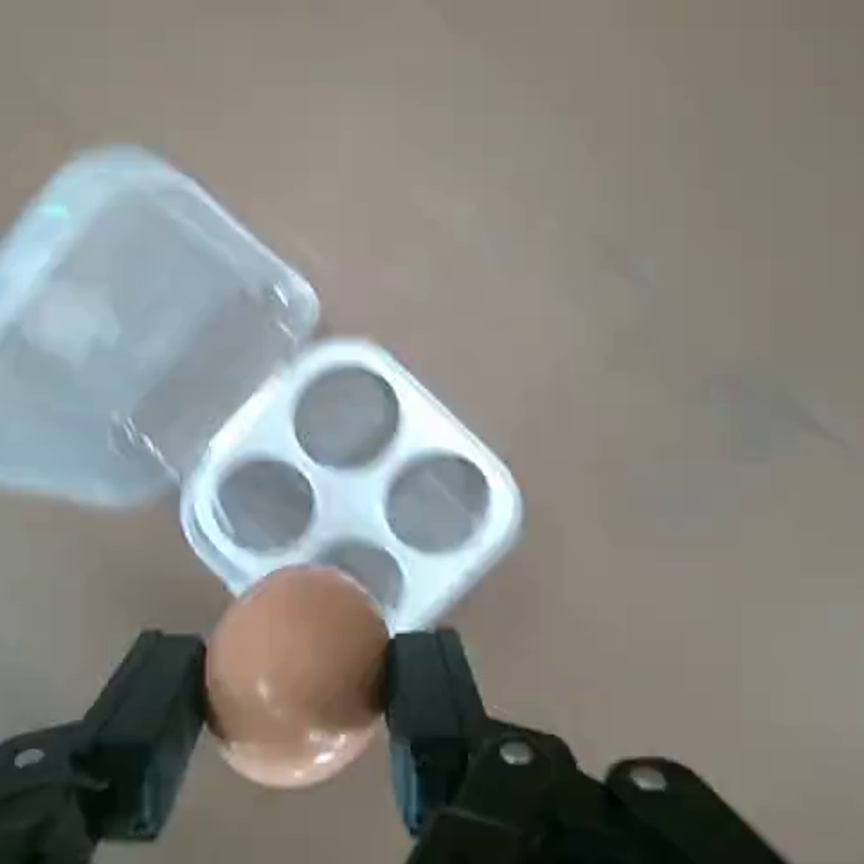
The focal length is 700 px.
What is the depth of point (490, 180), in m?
0.269
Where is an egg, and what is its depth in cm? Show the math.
Position in the image: (294, 693)
Endpoints: (297, 567), (297, 785)
Span in the image = 785 - 567 = 218 px
Real span ~ 4.1 cm
Depth = focal length * real span / span in the image = 700 * 4.1 / 218 = 13.2 cm
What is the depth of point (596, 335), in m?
0.277
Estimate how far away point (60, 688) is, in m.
0.309
